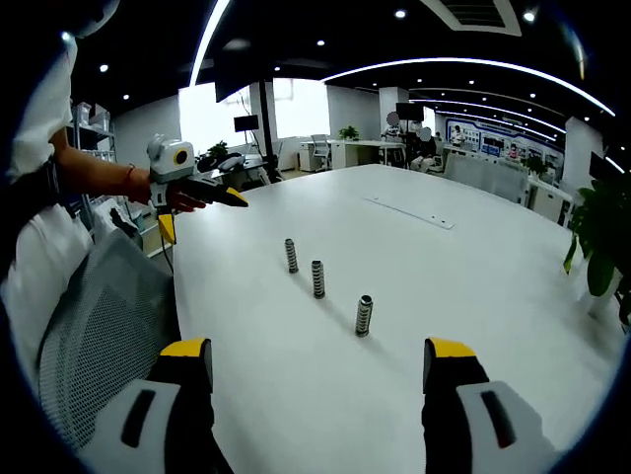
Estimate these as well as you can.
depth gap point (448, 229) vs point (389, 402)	28.9 centimeters
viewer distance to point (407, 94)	452.2 centimeters
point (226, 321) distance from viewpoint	25.4 centimeters
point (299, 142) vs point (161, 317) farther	point (299, 142)
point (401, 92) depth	442.2 centimeters
